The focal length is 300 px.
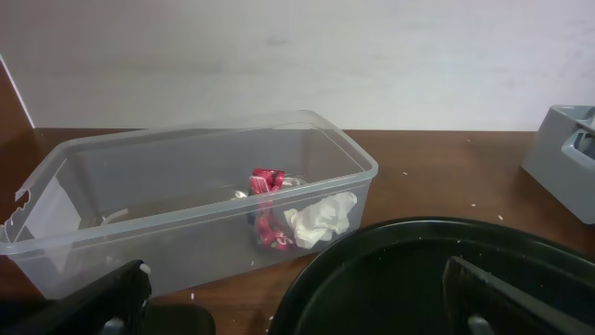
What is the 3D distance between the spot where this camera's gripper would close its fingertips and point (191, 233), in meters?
0.172

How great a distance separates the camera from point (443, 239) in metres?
0.338

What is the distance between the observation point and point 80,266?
22.5 cm

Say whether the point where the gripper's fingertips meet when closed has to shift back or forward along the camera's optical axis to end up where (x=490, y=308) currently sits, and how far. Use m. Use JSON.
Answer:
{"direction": "back", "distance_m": 0.022}

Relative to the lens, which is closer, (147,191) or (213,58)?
(147,191)

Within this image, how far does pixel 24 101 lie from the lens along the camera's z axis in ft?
1.904

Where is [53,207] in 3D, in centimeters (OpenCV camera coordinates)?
(-23.5, 3.7, 28.6)

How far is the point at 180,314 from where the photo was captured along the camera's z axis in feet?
0.764

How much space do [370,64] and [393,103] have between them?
9.3 centimetres

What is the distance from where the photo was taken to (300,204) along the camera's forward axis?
272 millimetres

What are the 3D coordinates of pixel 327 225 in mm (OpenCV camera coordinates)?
(30, 58, 308)

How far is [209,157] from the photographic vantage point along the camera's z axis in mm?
405

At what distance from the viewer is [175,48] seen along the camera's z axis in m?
0.535

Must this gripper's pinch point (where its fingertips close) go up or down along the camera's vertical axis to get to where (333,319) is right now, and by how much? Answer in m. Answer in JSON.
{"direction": "down", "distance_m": 0.097}

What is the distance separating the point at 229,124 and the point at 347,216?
0.650 ft

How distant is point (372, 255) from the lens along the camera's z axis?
0.319 metres

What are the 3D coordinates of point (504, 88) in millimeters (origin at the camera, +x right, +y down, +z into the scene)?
(398, -153, 578)

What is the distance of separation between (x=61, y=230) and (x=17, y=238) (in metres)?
0.071

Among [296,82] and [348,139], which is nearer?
[348,139]

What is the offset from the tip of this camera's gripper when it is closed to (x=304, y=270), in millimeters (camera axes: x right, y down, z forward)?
(7, 61, 186)

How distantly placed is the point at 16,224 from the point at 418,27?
591mm

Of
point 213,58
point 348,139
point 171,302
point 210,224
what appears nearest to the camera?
point 210,224

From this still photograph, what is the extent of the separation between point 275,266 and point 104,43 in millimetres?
501

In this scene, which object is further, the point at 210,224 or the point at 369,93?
the point at 369,93

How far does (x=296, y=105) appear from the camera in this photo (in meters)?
0.592

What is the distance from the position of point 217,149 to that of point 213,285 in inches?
7.07

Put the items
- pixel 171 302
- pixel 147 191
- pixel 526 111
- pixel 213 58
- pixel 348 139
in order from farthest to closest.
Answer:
pixel 526 111 > pixel 213 58 > pixel 147 191 > pixel 348 139 > pixel 171 302
